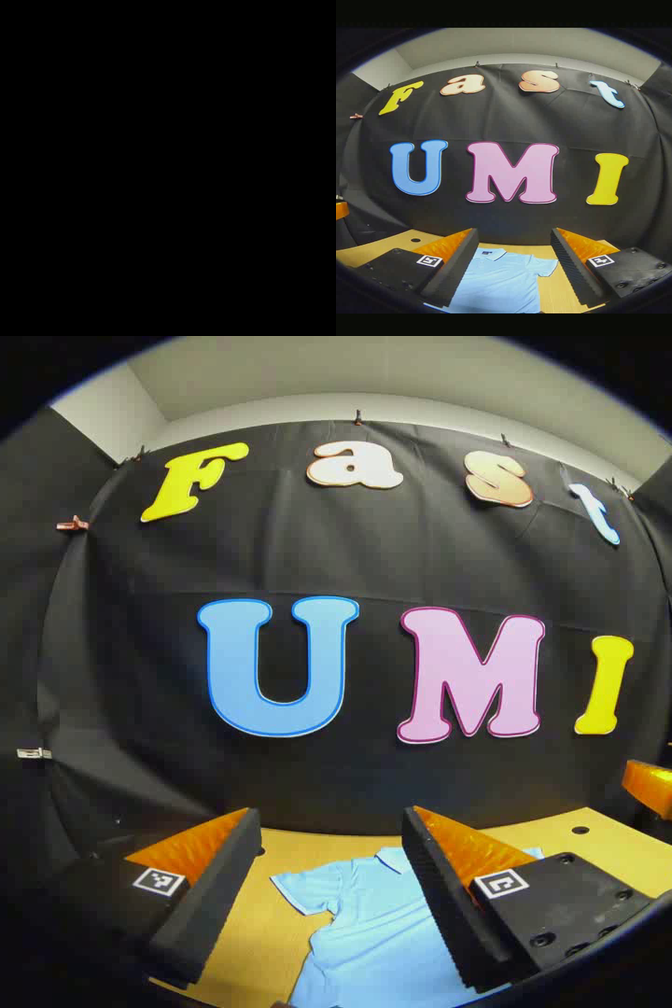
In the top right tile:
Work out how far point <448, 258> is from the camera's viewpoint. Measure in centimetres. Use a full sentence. The estimated depth of point <448, 258> from the camera is 7.3 centimetres.
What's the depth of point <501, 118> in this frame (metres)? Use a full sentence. In camera coordinates, point <501, 118> has a depth of 0.551 metres.
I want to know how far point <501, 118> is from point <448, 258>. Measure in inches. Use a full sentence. Point <501, 118> and point <448, 258> sit about 22.4 inches from each other.
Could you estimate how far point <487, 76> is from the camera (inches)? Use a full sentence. The distance between the lens and point <487, 76> is 21.4 inches.
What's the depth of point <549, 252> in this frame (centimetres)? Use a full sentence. The camera sees point <549, 252> at a depth of 55.3 centimetres.
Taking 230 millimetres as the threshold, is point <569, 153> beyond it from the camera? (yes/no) yes
